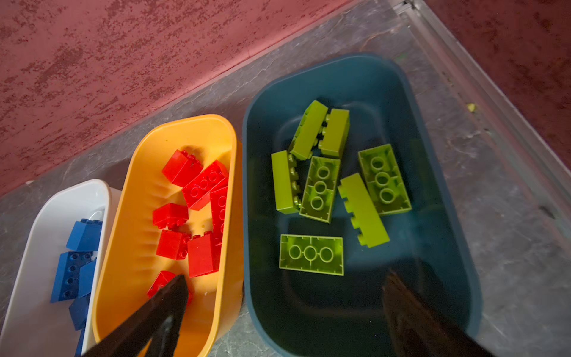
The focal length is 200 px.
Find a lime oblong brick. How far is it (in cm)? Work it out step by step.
Pixel: (318, 200)
Edge pixels: (305, 185), (335, 191)
Apparent span = sqrt((335 - 305)^2 + (191 - 185)^2) = 31 px
Physical span: about 3.3 cm
Depth = focal length * physical span / apparent span = 200 * 3.3 / 31 = 21.3 cm
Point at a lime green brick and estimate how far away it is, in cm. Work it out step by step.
Pixel: (308, 253)
Edge pixels: (279, 253), (343, 256)
Apparent span = sqrt((343 - 279)^2 + (256 - 253)^2) = 64 px
Physical span: about 6.4 cm
Depth = focal length * physical span / apparent span = 200 * 6.4 / 64 = 20.0 cm
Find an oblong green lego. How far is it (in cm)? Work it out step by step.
Pixel: (286, 189)
Edge pixels: (274, 183), (296, 181)
Apparent span = sqrt((296 - 274)^2 + (183 - 181)^2) = 22 px
Physical span: about 2.5 cm
Depth = focal length * physical span / apparent span = 200 * 2.5 / 22 = 22.7 cm
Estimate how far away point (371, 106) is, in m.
0.239
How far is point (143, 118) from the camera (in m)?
0.406
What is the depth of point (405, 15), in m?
0.299
